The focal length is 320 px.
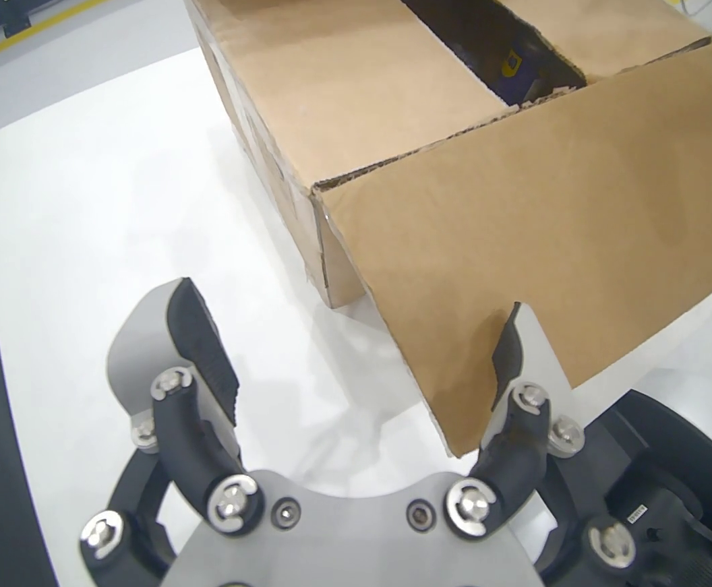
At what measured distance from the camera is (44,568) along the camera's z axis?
0.208 meters

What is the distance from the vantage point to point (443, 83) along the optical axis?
0.169 metres

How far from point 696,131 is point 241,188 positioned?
346 mm

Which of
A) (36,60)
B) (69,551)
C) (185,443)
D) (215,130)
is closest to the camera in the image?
(185,443)

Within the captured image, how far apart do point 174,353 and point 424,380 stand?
88 mm

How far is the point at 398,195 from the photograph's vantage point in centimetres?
13.2

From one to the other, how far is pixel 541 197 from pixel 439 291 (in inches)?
2.53

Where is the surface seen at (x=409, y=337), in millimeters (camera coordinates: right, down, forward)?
(21, 17, 126)

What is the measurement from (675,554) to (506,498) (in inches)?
29.05

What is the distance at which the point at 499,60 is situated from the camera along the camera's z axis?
29.6 cm

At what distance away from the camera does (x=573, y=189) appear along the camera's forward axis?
143mm

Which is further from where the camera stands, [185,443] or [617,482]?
[617,482]

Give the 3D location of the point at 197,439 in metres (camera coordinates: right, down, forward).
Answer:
(-0.034, 0.032, 0.068)

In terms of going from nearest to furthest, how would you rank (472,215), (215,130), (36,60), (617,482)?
(472,215) < (215,130) < (617,482) < (36,60)

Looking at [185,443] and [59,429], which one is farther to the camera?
[59,429]

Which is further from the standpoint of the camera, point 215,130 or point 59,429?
point 215,130

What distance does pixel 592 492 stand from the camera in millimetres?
72

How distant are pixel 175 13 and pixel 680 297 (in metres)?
2.055

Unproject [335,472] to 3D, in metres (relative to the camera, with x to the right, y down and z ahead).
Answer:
(-0.015, 0.133, 0.238)

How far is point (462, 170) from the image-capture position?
13.7cm

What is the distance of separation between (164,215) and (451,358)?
1.018 ft

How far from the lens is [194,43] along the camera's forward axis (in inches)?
51.60

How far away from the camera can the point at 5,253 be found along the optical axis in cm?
29.2
